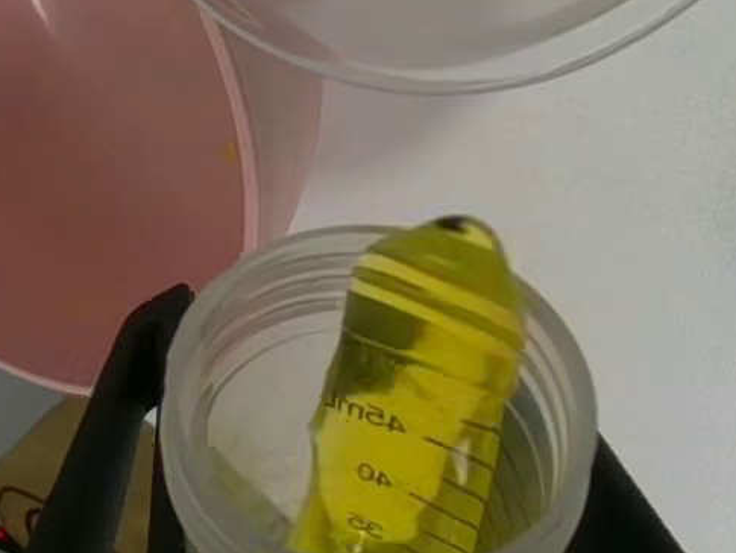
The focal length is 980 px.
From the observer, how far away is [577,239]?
0.769 feet

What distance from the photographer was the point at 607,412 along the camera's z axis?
25.8 cm

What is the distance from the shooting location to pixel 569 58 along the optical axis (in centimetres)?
21.0

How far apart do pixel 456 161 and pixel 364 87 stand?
2.8 cm

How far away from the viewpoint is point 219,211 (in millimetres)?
241

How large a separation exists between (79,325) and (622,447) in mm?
143

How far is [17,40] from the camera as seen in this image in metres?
0.255

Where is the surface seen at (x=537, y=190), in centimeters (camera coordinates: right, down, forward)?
(3.8, -1.9, 23.2)

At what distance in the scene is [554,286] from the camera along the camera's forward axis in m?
0.244

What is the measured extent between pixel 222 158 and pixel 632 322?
0.349 feet

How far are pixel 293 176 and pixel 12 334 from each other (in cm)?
9.4

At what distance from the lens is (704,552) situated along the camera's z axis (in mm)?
269

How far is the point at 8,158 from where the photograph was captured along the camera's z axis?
0.256 m

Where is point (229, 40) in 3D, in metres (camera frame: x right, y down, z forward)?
(-0.021, -0.036, 0.150)

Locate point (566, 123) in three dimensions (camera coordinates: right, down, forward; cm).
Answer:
(4.2, -3.2, 22.0)

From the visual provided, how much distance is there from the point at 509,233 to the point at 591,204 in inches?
0.85

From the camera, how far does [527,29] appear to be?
0.212 metres

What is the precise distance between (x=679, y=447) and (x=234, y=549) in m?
0.198
